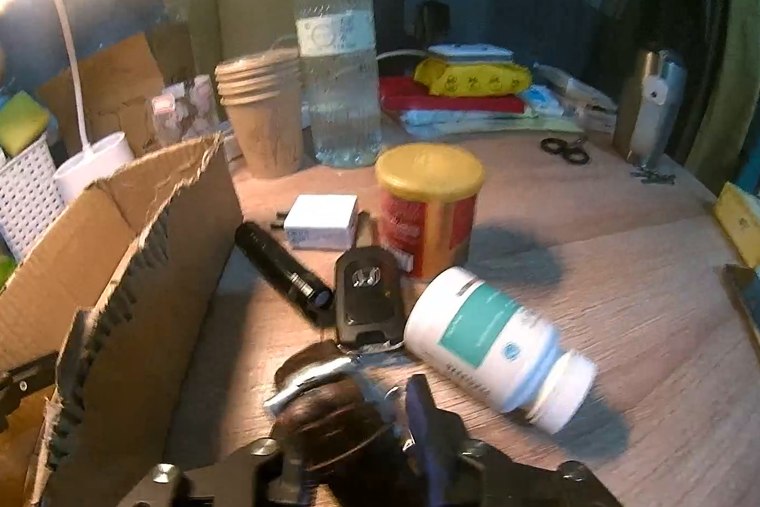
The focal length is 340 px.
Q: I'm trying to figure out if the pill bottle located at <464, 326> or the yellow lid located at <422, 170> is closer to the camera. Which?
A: pill bottle
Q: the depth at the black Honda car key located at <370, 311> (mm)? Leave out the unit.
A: 159
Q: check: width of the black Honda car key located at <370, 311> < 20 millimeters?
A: No
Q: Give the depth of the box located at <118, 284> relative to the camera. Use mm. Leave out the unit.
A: 96
